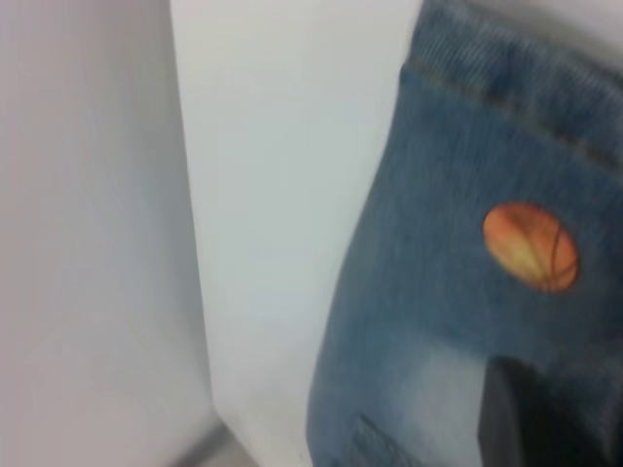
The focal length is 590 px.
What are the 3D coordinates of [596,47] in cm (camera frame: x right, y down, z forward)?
(6.2, -4.1, 12.8)

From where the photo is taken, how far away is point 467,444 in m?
0.232

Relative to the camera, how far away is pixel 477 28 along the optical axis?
0.430 feet

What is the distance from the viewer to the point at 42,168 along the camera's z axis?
1.104ft

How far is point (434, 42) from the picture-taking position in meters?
0.141

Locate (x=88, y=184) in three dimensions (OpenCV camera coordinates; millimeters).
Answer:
(-134, -34, 367)

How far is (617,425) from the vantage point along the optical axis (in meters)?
0.105

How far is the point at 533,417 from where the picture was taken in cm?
9.8

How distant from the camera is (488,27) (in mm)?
129

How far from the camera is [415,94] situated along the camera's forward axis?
15.3cm

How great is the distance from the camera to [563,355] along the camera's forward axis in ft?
0.521
